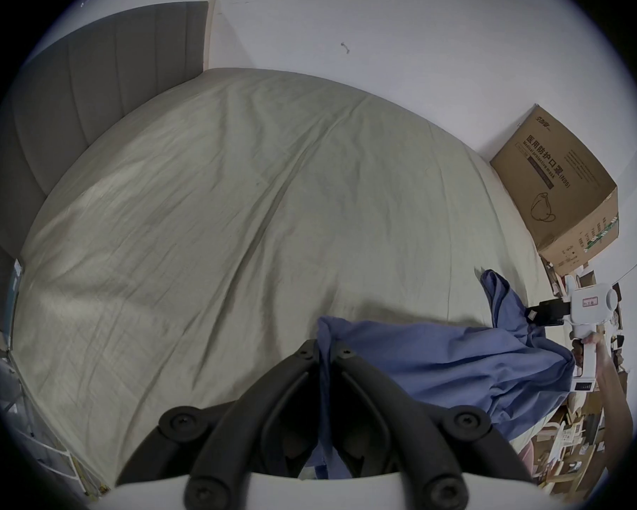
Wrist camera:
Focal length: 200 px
How much distance separates the camera from the spot at pixel (294, 220)?
Options: 0.445 m | 0.225 m | 0.160 m | 0.317 m
-> 0.225 m
please estimate depth for the spot at pixel (327, 214)
Options: 0.241 m | 0.166 m | 0.506 m | 0.349 m
-> 0.241 m
ok so the spot at pixel (472, 244) and the spot at pixel (281, 314), which one is further away from the camera in this shot
Options: the spot at pixel (472, 244) | the spot at pixel (281, 314)
-> the spot at pixel (472, 244)
